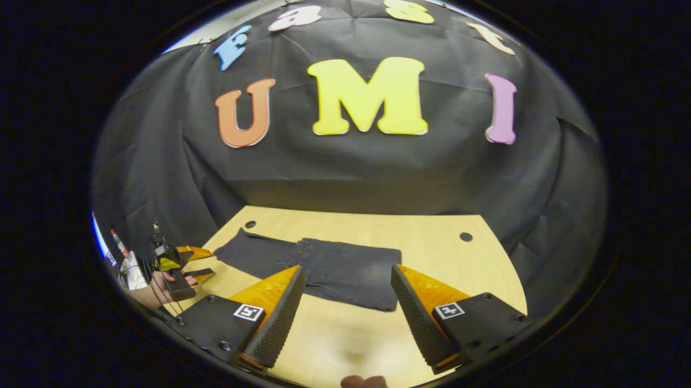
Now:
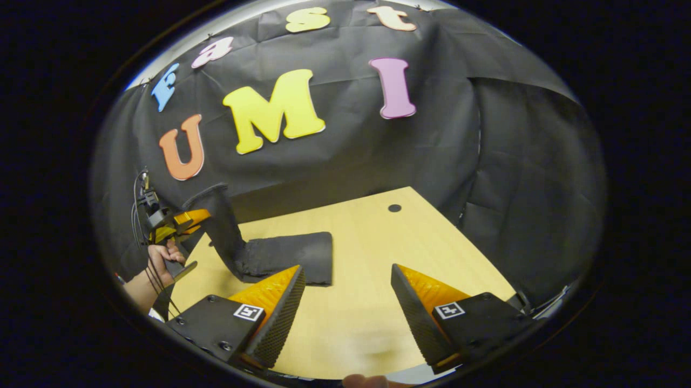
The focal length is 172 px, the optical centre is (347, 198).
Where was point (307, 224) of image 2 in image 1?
[374, 234]
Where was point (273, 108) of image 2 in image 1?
[371, 92]
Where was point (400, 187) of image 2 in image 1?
[471, 215]
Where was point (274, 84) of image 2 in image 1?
[377, 66]
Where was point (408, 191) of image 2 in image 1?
[480, 221]
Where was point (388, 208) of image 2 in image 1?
[460, 235]
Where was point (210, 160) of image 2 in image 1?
[275, 132]
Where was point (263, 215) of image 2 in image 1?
[320, 208]
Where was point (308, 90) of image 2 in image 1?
[417, 84]
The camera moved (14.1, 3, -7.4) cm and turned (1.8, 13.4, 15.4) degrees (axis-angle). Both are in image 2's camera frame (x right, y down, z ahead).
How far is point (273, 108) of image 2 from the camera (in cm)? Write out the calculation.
Same point in image 1: (371, 92)
Lens distortion: too large to triangulate
Estimated depth ≈ 47.9 cm
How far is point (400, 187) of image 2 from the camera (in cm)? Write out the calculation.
Same point in image 1: (471, 215)
Lens distortion: too large to triangulate
Estimated depth ≈ 78.2 cm
